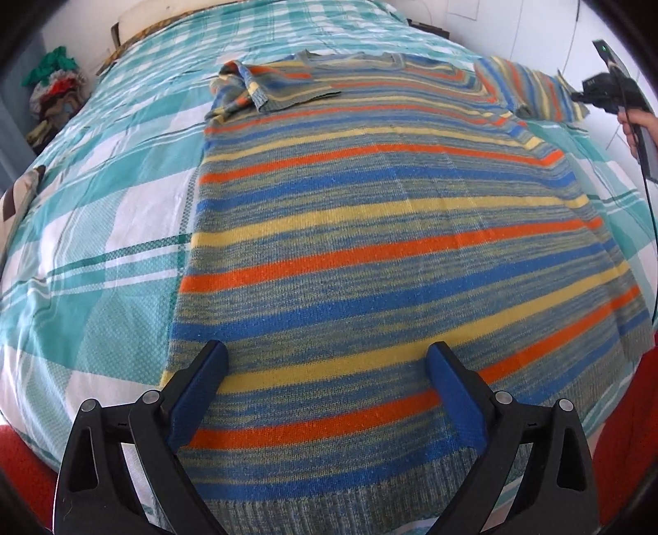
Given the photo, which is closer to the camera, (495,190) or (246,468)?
(246,468)

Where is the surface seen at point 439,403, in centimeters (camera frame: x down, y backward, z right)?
(5.6, -9.2, 4.9)

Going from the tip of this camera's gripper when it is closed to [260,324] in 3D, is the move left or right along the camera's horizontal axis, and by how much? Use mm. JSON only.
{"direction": "left", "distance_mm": 30}

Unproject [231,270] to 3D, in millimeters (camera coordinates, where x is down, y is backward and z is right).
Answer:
(-1, -126, -49)

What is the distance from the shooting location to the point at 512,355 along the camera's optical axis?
9.7cm

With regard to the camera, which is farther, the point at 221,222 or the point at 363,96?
the point at 363,96

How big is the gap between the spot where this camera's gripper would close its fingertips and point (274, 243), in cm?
5.7

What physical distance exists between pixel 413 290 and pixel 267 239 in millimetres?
80

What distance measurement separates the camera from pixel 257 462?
0.265ft

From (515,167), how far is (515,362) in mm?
173

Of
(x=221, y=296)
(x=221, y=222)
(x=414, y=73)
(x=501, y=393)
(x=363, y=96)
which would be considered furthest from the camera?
(x=414, y=73)

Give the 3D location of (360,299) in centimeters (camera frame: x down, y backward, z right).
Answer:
(1.2, -11.6, 1.6)

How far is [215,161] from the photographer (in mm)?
170

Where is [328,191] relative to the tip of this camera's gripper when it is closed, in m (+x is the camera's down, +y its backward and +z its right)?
(-0.084, -0.018, 0.002)

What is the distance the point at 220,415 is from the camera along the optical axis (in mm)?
91

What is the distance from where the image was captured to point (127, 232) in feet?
0.486

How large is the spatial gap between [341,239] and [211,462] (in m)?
0.127

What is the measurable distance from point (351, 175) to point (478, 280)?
0.326 feet

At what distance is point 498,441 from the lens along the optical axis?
45mm

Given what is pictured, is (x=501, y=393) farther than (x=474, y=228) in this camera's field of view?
No

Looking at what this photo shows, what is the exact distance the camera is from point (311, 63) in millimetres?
281

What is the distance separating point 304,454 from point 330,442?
0.039 feet

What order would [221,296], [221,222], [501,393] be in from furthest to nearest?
[221,222] → [221,296] → [501,393]

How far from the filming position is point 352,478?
0.078m

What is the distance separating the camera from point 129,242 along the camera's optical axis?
14.4 cm

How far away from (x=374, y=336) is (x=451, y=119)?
230mm

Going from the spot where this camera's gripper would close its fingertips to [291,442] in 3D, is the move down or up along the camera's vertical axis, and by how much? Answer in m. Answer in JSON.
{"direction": "down", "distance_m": 0.034}
